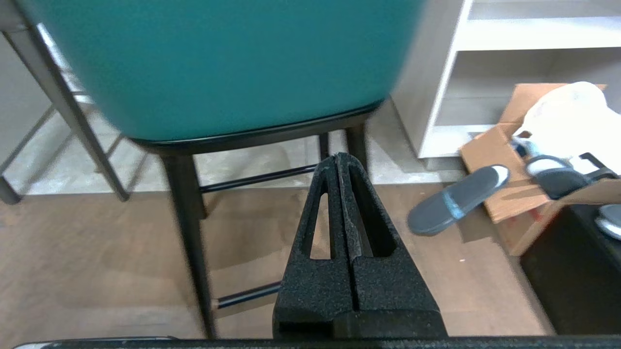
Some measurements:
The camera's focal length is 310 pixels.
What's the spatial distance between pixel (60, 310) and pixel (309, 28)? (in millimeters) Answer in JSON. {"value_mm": 880}
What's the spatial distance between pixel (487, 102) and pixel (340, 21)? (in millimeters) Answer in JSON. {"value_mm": 1114}
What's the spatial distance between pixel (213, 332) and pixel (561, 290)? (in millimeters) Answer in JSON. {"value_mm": 758}
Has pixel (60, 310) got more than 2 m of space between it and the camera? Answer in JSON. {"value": false}
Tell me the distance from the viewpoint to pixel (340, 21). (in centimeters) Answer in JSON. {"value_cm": 26.7}
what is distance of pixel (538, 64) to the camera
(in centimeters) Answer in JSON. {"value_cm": 110.9}
